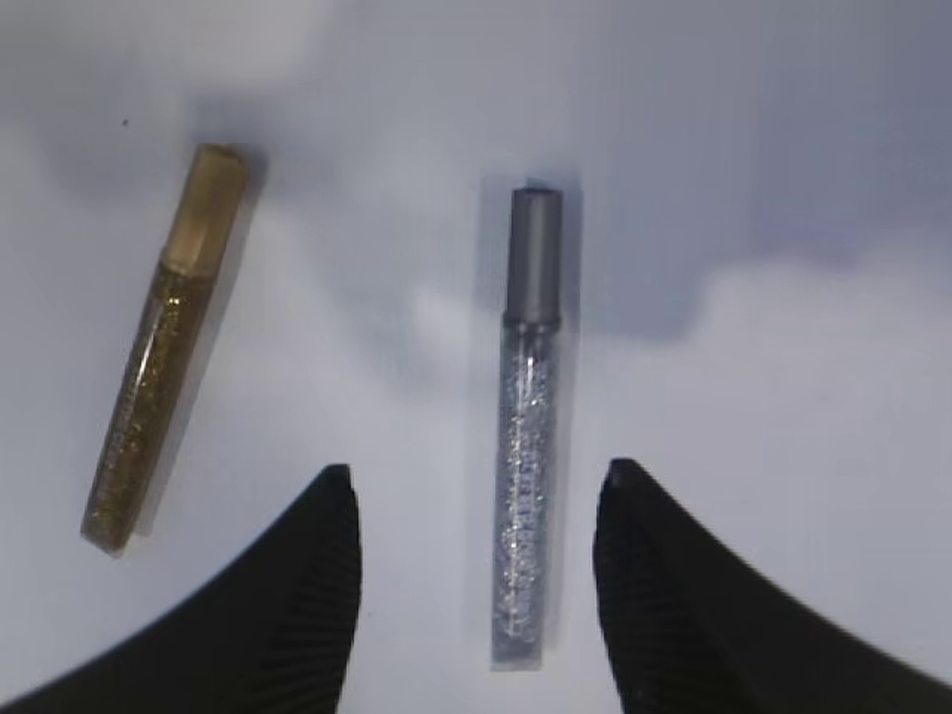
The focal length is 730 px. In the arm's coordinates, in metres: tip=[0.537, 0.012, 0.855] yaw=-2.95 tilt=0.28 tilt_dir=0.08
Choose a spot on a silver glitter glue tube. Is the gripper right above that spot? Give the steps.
Silver glitter glue tube: at (525, 432)
Where the gripper would land: (529, 354)
Error right in the picture ≈ 0.000 m
Error up in the picture ≈ -0.019 m
Picture right, in the arm's axes = (cos(yaw), sin(yaw)) = (cos(-2.95), sin(-2.95)) = (-0.982, -0.190)
Picture up, in the arm's axes = (-sin(yaw), cos(yaw)) = (0.190, -0.982)
Move = error right × picture right + error up × picture up = 0.000 × (-0.982, -0.190) + (-0.019) × (0.190, -0.982) = (-0.004, 0.019) m
Goal = tip + move = (0.537, 0.012) + (-0.004, 0.019) = (0.533, 0.031) m
Length of the move = √((-0.004)² + 0.019²) = 0.019 m
Lined up (within 0.02 m)? 0.019 < 0.02, so yes
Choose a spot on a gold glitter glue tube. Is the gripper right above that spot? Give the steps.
Gold glitter glue tube: at (155, 380)
Where the gripper would land: (529, 354)
Error right in the picture ≈ -0.101 m
Error up in the picture ≈ -0.019 m
Picture right, in the arm's axes = (cos(yaw), sin(yaw)) = (cos(-2.95), sin(-2.95)) = (-0.982, -0.190)
Picture up, in the arm's axes = (-sin(yaw), cos(yaw)) = (0.190, -0.982)
Move = error right × picture right + error up × picture up = -0.101 × (-0.982, -0.190) + (-0.019) × (0.190, -0.982) = (0.096, 0.038) m
Goal = tip + move = (0.537, 0.012) + (0.096, 0.038) = (0.633, 0.050) m
Length of the move = √(0.096² + 0.038²) = 0.103 m
Lined up (within 0.02 m)? 0.103 ≥ 0.02, so no
